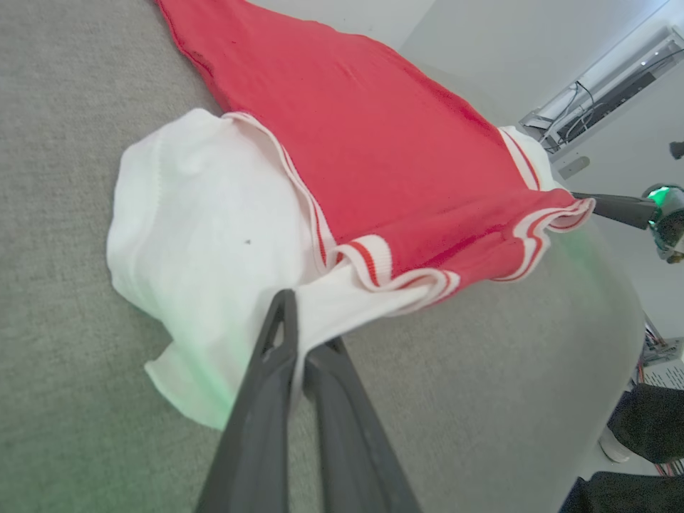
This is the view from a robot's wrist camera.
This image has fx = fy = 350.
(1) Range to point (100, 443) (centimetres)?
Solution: 11.7
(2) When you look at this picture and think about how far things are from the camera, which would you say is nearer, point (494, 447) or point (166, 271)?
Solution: point (166, 271)
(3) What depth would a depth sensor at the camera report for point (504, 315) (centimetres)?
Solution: 29.0
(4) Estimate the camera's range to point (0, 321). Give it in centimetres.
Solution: 11.6
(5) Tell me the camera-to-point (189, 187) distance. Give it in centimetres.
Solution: 14.8
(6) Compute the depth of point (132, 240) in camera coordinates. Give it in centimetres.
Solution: 13.8
